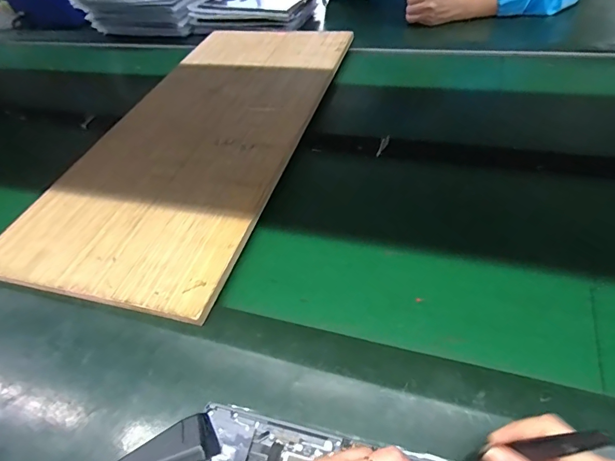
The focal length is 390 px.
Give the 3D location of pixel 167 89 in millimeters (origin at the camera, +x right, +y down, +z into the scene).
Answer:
(-265, -266, 764)

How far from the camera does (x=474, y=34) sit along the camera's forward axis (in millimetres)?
865

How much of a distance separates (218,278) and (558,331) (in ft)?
1.177

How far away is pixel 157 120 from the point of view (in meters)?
0.679

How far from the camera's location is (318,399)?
1.184 feet

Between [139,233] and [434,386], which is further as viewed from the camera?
[139,233]

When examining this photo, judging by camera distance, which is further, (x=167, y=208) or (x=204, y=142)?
(x=204, y=142)

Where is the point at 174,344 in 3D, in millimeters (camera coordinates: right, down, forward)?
(-141, 122, 424)

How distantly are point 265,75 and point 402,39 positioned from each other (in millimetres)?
356

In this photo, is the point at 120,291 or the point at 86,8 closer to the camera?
the point at 120,291

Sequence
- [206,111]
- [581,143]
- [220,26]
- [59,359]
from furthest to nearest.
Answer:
[220,26], [581,143], [206,111], [59,359]

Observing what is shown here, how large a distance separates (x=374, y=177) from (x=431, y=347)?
294 millimetres

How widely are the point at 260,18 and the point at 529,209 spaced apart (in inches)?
27.95

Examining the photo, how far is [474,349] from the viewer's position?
37.4cm

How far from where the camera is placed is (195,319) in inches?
16.71

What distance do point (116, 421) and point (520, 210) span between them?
574 mm

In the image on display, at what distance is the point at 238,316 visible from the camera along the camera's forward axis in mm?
432

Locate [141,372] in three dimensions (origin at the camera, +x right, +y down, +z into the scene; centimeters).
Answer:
(-17.0, 14.7, 41.0)

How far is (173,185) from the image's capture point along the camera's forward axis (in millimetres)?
572

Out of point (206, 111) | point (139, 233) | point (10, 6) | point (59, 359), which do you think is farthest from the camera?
point (10, 6)

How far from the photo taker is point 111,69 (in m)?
1.076

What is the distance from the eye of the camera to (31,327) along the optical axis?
46.8 centimetres

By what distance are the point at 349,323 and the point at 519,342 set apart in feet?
0.553
